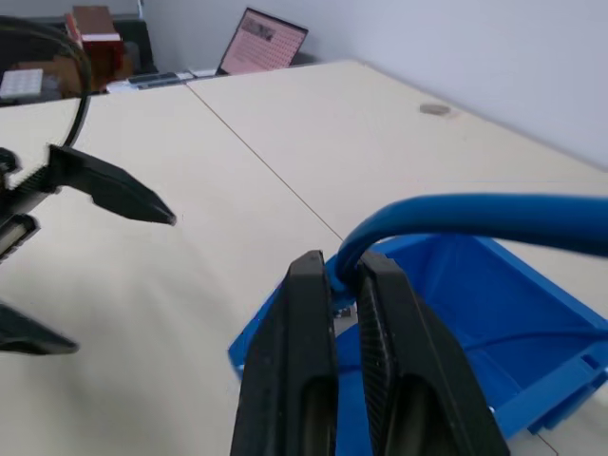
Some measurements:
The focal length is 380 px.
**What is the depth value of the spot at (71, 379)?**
9.2 inches.

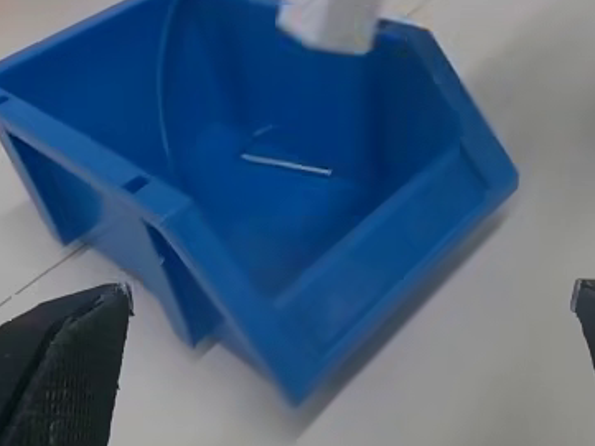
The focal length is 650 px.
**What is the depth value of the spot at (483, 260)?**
9.1 inches.

